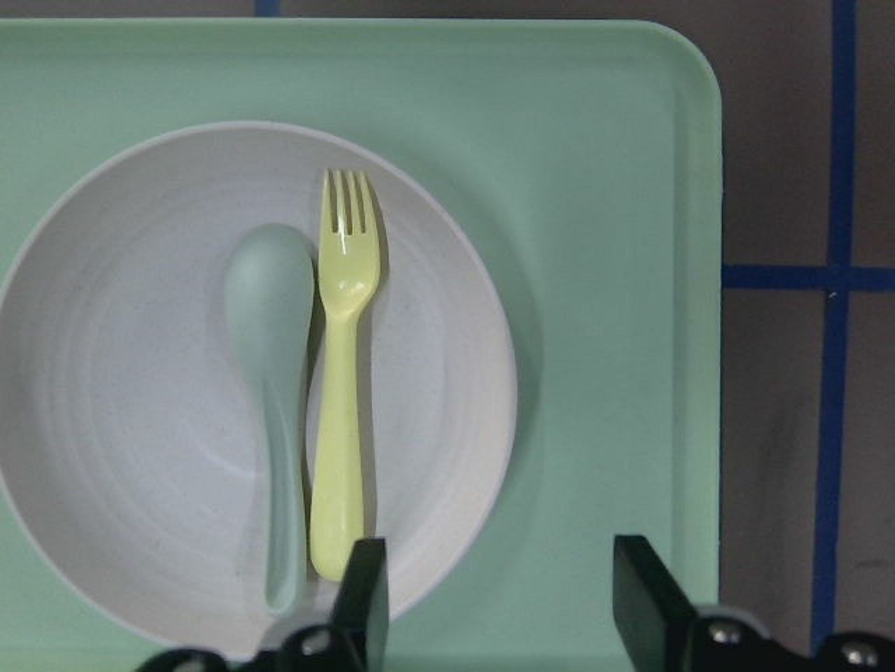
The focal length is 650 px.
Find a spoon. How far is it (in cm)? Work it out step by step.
Position in the image: (269, 287)
Edge pixels: (269, 224), (269, 611)
Apparent size = 611 - 224 = 387 px
Physical size ≈ 15.4 cm
Distance = focal length * physical size / apparent size = 650 * 15.4 / 387 = 25.9 cm
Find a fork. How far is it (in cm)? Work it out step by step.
Position in the image: (350, 227)
Edge pixels: (338, 580), (352, 172)
Apparent size = sqrt((352 - 338)^2 + (580 - 172)^2) = 408 px
Physical size ≈ 15.9 cm
Distance = focal length * physical size / apparent size = 650 * 15.9 / 408 = 25.3 cm
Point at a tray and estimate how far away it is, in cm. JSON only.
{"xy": [564, 139], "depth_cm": 26.7}
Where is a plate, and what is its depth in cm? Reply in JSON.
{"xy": [132, 458], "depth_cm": 26.4}
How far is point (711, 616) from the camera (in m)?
0.114
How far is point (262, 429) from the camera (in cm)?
26.0
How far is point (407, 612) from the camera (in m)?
0.267
